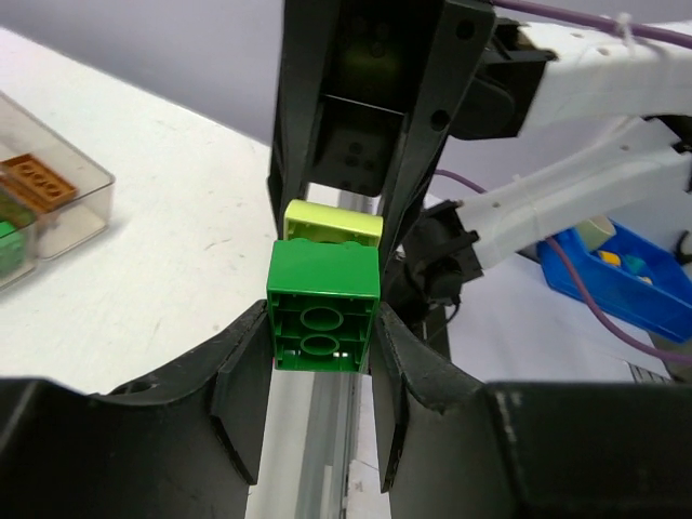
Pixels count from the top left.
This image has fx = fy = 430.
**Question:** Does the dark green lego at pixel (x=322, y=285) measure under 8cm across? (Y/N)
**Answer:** Y

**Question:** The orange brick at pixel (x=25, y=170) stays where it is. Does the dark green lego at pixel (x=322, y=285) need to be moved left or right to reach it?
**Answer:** left

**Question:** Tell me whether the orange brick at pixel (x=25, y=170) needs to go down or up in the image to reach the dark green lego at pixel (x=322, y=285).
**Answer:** down

